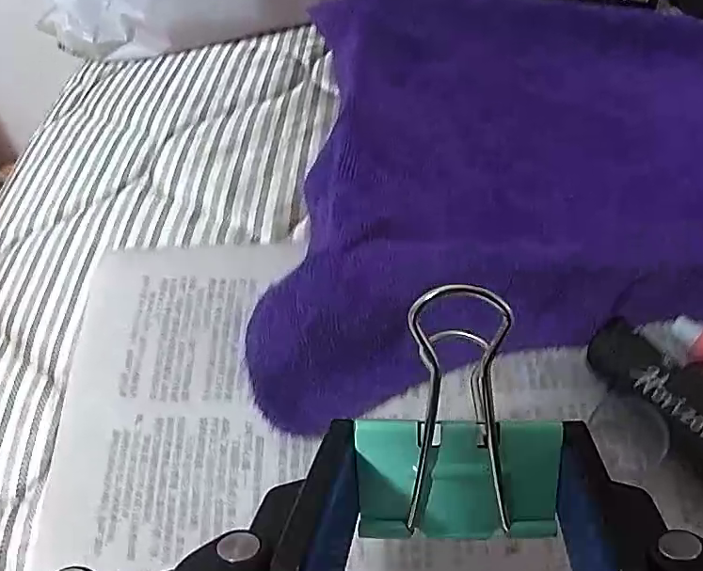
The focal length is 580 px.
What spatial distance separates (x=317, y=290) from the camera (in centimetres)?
17.3

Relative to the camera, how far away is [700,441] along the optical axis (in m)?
0.149

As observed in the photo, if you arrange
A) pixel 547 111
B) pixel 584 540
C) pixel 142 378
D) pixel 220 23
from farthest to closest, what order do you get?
pixel 220 23
pixel 547 111
pixel 142 378
pixel 584 540

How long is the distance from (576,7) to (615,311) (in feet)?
0.700

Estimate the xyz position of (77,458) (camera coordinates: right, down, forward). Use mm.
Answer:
(-98, 59, 180)

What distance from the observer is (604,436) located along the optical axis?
0.173 metres

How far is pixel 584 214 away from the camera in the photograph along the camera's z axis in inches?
9.08

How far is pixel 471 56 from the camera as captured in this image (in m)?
0.307

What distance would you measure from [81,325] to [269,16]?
233 mm

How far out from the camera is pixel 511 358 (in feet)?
0.638

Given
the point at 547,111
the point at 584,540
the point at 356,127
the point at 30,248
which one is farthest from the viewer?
the point at 547,111

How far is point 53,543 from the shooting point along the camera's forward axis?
0.529 feet

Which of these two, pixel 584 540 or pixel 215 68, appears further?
pixel 215 68

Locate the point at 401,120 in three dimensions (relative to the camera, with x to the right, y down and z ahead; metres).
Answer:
(0.021, -0.074, 0.251)

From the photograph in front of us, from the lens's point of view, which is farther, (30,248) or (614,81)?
(614,81)

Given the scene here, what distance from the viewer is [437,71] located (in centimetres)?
29.5

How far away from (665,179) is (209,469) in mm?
234

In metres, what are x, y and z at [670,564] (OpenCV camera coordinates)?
(0.041, 0.038, 0.063)

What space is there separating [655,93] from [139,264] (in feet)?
0.949

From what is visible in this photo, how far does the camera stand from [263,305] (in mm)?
176

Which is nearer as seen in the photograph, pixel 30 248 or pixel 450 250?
pixel 450 250

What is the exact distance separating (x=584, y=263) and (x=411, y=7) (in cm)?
20.5

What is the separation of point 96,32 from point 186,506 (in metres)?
0.314
